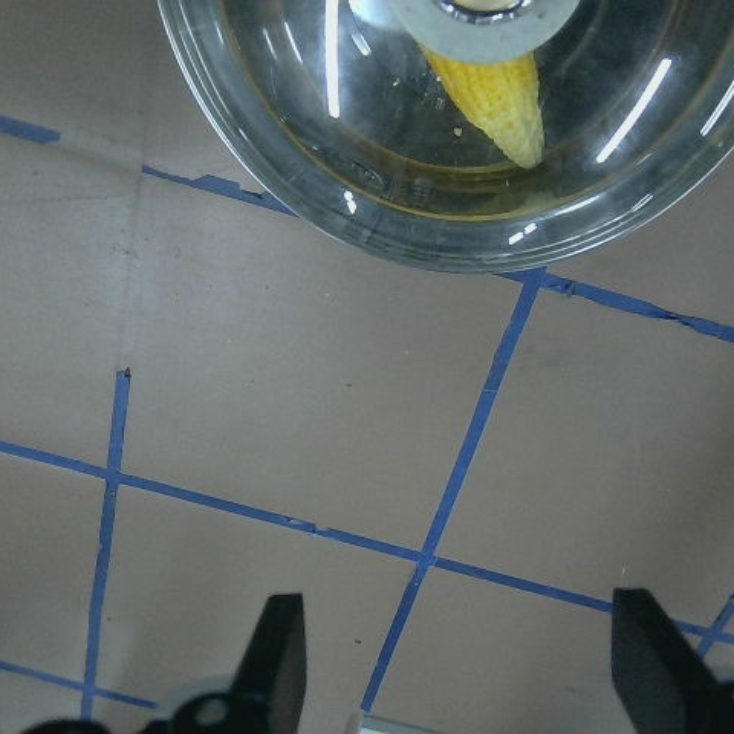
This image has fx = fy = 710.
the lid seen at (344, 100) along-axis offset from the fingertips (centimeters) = 22
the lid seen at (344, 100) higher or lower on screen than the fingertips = higher
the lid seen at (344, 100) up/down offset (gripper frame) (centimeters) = up 17
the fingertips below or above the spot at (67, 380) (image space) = below
